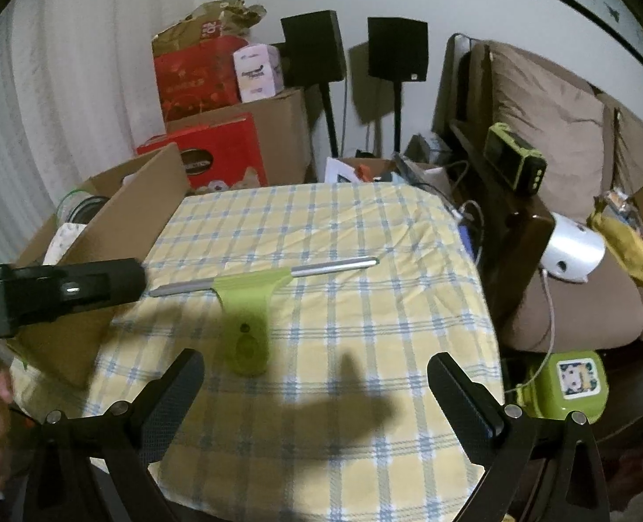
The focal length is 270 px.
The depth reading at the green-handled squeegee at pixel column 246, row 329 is 196 millimeters.
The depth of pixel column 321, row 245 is 287 millimeters.
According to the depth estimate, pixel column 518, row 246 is 363 millimeters from the camera.
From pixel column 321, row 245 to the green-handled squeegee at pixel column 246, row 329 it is 127 millimeters.
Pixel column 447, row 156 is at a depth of 747 millimeters.
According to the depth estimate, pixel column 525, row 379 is 459 millimeters from the camera.
